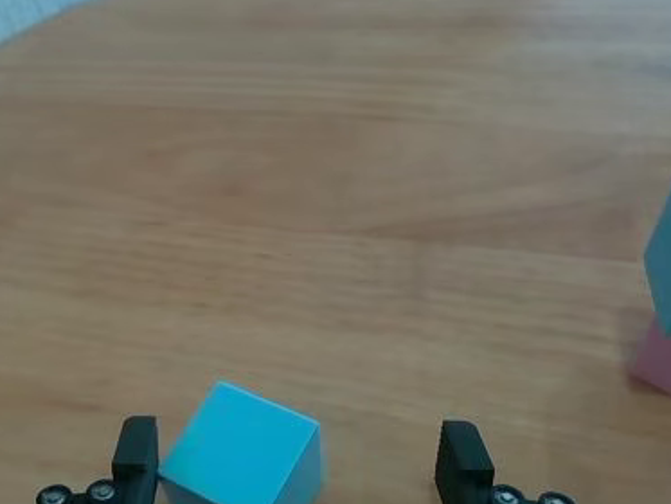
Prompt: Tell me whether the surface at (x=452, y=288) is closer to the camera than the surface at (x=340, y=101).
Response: yes

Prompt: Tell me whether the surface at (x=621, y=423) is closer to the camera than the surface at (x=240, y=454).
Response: no

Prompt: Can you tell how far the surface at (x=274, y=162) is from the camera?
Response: Depth: 30.2 cm.

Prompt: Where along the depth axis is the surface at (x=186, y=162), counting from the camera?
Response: Estimated at 30.5 cm.

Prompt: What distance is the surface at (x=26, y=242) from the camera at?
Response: I'd estimate 27.2 cm.

